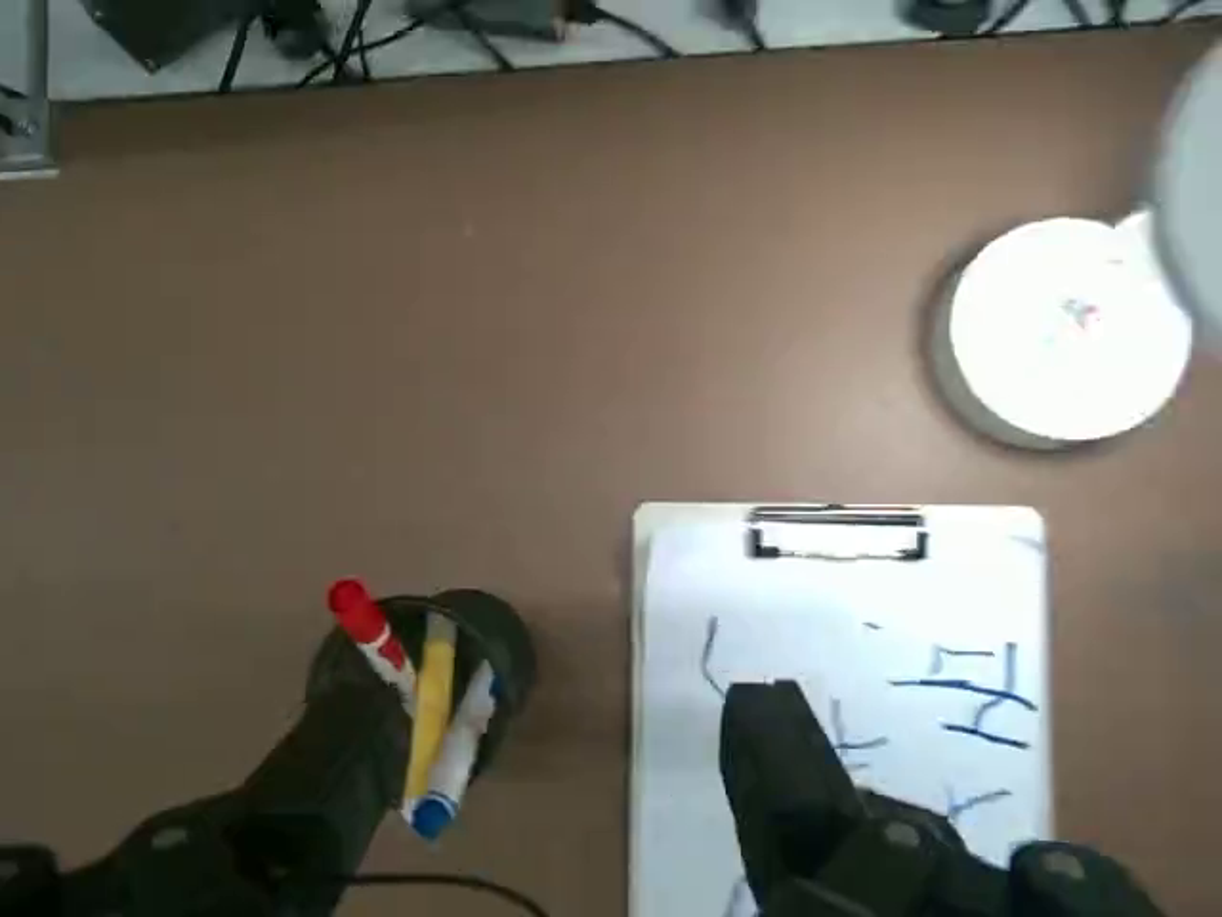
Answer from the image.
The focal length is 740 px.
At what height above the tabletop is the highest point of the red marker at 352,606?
5.6 inches

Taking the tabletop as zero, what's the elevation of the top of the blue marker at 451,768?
5.2 inches

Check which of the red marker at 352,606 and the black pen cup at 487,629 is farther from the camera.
the black pen cup

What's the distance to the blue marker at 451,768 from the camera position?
11.7 inches

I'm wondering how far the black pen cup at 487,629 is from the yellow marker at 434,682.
1.6 inches

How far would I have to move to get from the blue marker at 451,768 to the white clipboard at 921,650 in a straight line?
9.9 inches

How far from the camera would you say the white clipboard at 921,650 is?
15.6 inches

